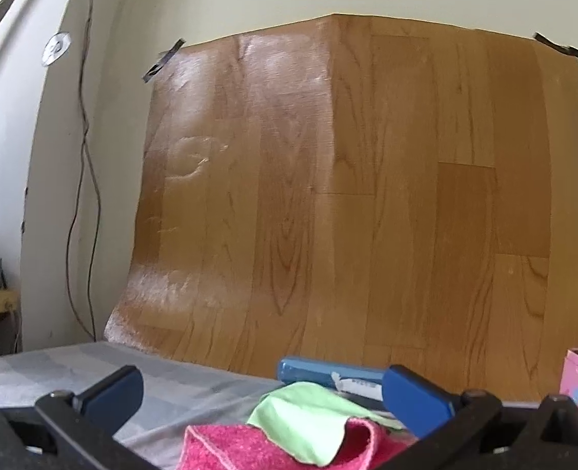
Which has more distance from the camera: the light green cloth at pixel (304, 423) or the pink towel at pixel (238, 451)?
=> Probably the light green cloth.
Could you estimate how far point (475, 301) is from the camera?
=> Around 46.2 centimeters.
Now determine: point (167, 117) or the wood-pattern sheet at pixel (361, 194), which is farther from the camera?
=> The more distant is point (167, 117).
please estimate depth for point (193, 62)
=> I'd estimate 61.0 centimeters.
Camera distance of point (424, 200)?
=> Roughly 48.6 centimeters.
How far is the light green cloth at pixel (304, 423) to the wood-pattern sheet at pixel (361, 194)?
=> Looks like 33.5 centimeters.
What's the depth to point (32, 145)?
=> Estimated at 53.4 centimeters.
